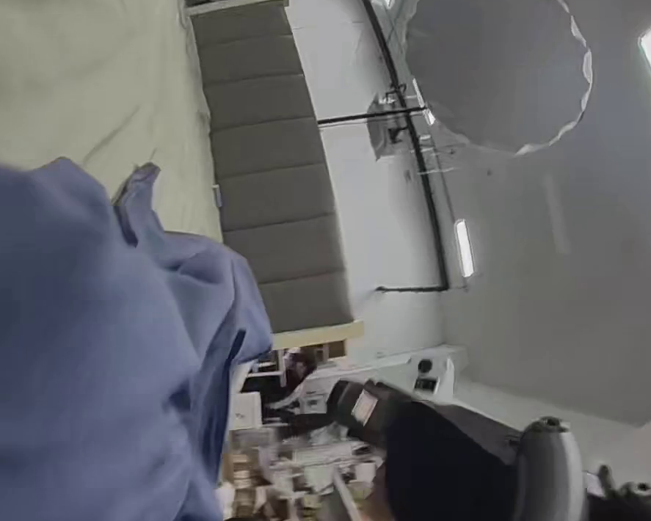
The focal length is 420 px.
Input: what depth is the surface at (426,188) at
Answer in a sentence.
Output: The surface at (426,188) is at a depth of 7.22 meters.
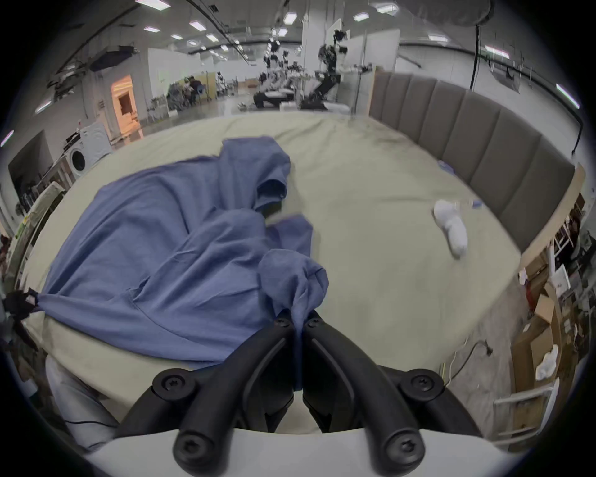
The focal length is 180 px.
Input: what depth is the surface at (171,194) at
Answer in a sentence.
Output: The surface at (171,194) is at a depth of 0.26 meters.
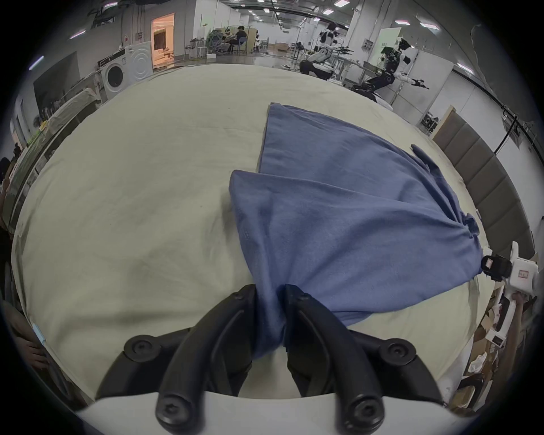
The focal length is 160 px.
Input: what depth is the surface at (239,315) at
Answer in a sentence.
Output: The surface at (239,315) is at a depth of 0.08 meters.
